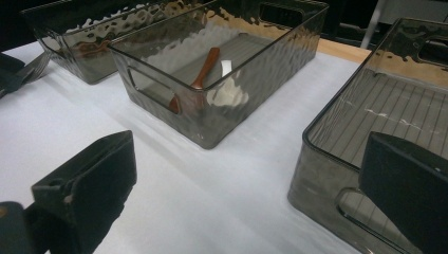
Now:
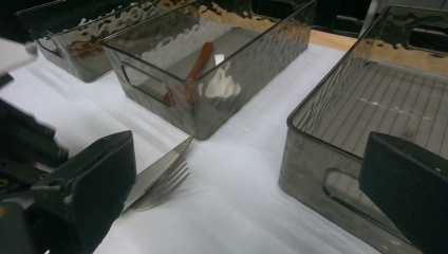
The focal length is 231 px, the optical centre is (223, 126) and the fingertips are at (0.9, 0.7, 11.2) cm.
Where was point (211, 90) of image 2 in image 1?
[220, 98]
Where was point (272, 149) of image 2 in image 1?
[280, 161]
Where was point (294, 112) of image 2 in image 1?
[310, 127]
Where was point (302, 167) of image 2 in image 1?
[315, 183]
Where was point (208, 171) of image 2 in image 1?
[214, 181]
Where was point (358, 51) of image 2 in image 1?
[370, 63]
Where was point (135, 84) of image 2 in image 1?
[140, 88]
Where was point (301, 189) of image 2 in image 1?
[312, 206]
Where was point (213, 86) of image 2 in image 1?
[222, 94]
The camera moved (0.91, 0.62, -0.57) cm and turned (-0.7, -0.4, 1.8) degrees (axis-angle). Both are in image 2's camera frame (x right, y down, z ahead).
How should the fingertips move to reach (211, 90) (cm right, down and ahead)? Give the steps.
In image 1: (220, 98)
Lens distortion: small, but the parallax is too slight for a reliable depth
Depth ~ 21.4 cm
Right of the camera = (x - centre x) * depth / focal length = (211 - 223) * 21.4 / 231 = -1.1 cm
Down from the camera = (y - centre y) * depth / focal length = (90 - 126) * 21.4 / 231 = -3.3 cm
From the fingertips = (right, down, depth) - fingertips = (-1.1, -3.3, 21.4) - (0.9, 0.7, 11.2) = (-2.0, -4.0, 10.2) cm
Between the fingers? no
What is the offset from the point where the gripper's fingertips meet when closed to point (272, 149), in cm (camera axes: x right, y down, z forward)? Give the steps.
In image 1: (280, 161)
Lens distortion: small
Without the rotation = (280, 161) rotated by (0.7, 0.4, -1.8) degrees = (283, 156)
Parallax in x = 283 - 272 = 11 px
Pixels from centre = 283 - 223 = 60 px
Depth = (focal length * move right - pixels from centre * move ahead) / parallax = (231 * 0.91 - 60 * (-0.57)) / 11 = (210.21 - (-34.2)) / 11 = 244.41 / 11 = 22.2 cm
Right of the camera = (x - centre x) * depth / focal length = (272 - 223) * 22.2 / 231 = 4.7 cm
Down from the camera = (y - centre y) * depth / focal length = (149 - 126) * 22.2 / 231 = 2.2 cm
From the fingertips = (right, down, depth) - fingertips = (4.7, 2.2, 22.2) - (0.9, 0.7, 11.2) = (3.8, 1.5, 11.0) cm
Between the fingers? no
